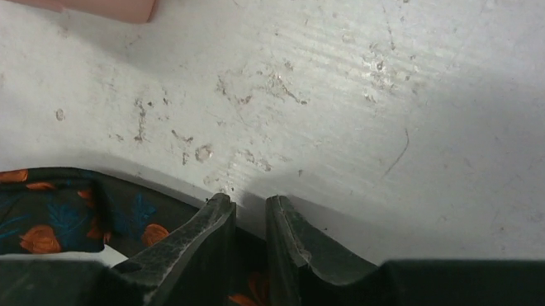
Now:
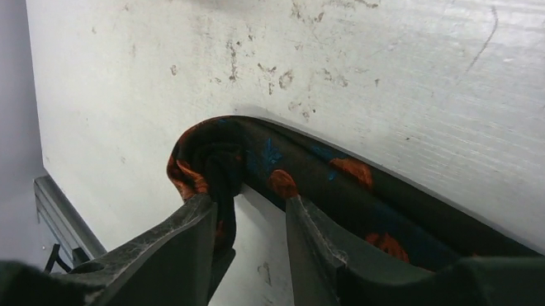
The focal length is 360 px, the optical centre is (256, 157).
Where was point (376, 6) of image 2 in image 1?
[305, 103]
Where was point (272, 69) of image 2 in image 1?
[189, 139]
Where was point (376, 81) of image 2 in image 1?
[300, 171]
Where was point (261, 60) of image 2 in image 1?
[176, 127]
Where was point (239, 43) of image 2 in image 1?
[150, 104]
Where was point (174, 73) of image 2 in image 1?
[60, 118]
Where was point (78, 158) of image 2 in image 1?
out of view
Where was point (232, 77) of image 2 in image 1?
[138, 138]
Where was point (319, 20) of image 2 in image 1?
[245, 102]
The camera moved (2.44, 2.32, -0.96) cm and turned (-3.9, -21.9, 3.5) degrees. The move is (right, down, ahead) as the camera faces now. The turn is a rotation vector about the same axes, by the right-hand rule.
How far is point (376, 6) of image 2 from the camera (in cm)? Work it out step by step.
In image 1: (305, 103)
Lens distortion: small
Without the rotation = (305, 103) rotated by (3.9, 21.9, -3.5) degrees = (458, 60)
Parallax in x = 458 − 376 = 82 px
Pixels from centre = 458 − 256 = 202 px
Depth = (focal length × move right − pixels from centre × move ahead) / parallax = (360 × 2.44 − 202 × (-0.96)) / 82 = (878.4 − (-193.92)) / 82 = 1072.32 / 82 = 13.1 cm
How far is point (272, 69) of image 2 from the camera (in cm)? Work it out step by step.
In image 1: (189, 139)
Lens distortion: small
Without the rotation = (189, 139) rotated by (3.9, 21.9, -3.5) degrees = (327, 114)
Parallax in x = 327 − 272 = 55 px
Pixels from centre = 327 − 256 = 71 px
Depth = (focal length × move right − pixels from centre × move ahead) / parallax = (360 × 2.44 − 71 × (-0.96)) / 55 = (878.4 − (-68.16)) / 55 = 946.56 / 55 = 17.2 cm
